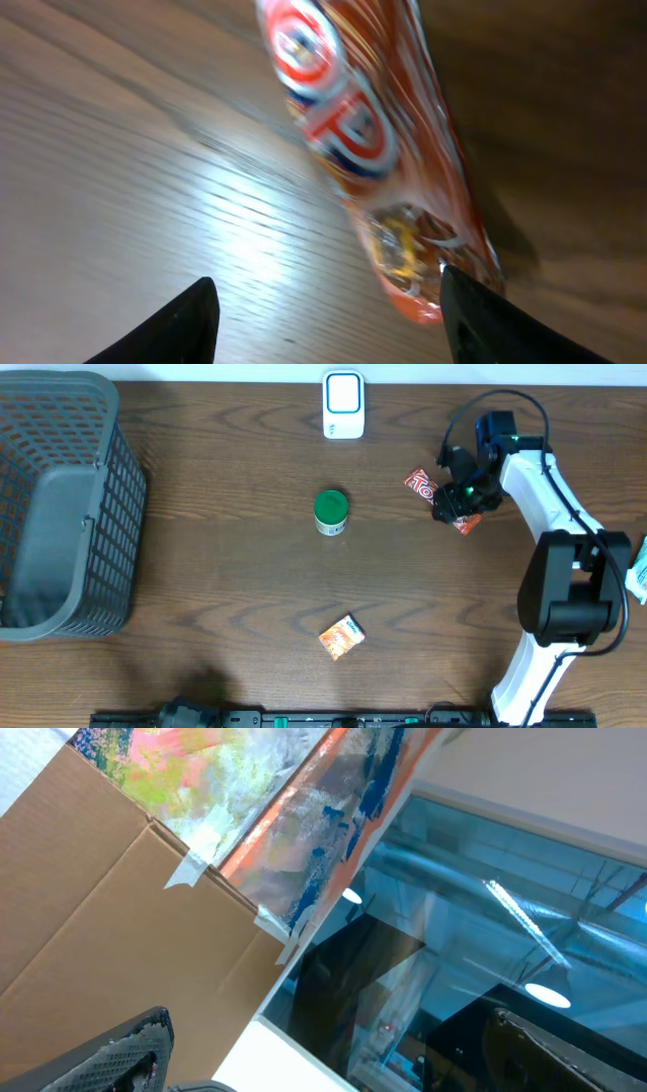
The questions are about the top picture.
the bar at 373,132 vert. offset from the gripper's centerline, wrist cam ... 42 mm up.
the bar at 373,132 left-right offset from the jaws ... 17 mm right.
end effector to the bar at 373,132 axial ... 30 mm.
